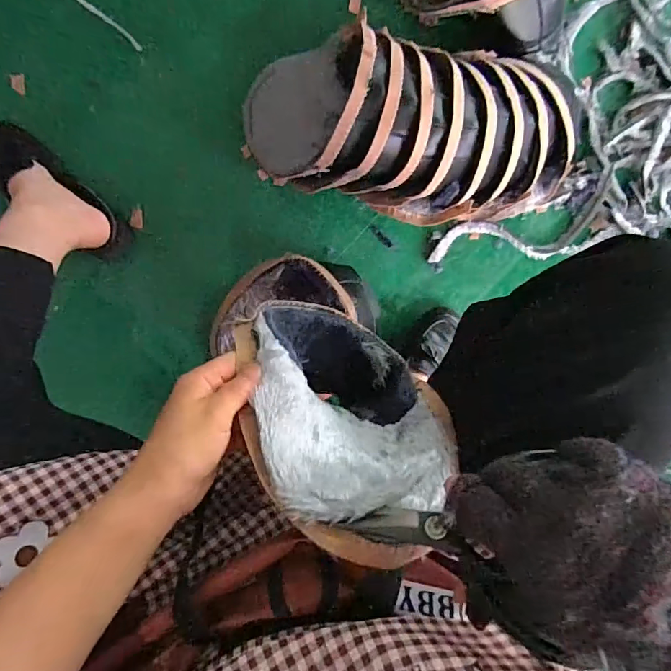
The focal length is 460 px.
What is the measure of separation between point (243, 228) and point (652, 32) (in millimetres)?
690

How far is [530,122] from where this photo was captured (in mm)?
593

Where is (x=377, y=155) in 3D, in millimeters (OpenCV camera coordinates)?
(50, -217, 556)

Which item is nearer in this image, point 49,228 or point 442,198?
point 49,228

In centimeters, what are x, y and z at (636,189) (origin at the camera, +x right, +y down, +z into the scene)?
(46.9, -22.7, 72.0)

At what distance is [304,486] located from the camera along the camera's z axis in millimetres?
268

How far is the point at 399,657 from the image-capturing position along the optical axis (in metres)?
0.22

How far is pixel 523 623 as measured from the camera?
0.23m

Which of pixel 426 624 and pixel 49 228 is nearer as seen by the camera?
pixel 426 624

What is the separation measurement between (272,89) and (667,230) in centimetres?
64.9

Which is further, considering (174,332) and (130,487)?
(174,332)

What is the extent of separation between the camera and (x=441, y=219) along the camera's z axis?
25.41 inches

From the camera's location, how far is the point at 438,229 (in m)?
0.70

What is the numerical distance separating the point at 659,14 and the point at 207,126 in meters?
0.71

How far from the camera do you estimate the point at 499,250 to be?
2.337ft

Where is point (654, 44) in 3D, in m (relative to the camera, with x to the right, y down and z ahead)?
(0.487, -0.444, 0.704)

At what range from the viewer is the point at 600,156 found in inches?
27.94

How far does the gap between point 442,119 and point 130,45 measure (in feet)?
1.46

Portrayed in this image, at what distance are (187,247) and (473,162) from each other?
0.41 metres

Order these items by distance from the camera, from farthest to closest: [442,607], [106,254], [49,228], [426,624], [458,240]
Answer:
[458,240] > [106,254] > [49,228] > [442,607] > [426,624]

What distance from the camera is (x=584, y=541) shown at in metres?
0.21

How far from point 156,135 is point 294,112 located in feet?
0.65

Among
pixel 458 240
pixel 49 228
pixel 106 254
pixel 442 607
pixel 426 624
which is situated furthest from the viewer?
pixel 458 240
